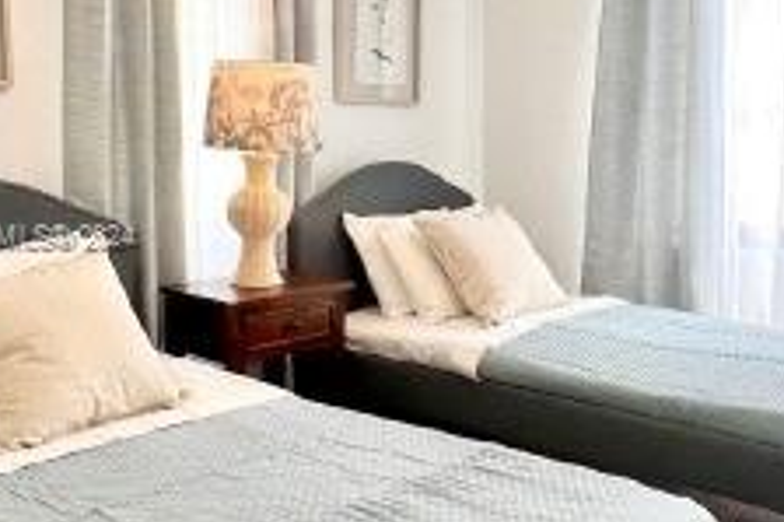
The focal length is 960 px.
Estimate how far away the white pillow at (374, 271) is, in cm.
353.9
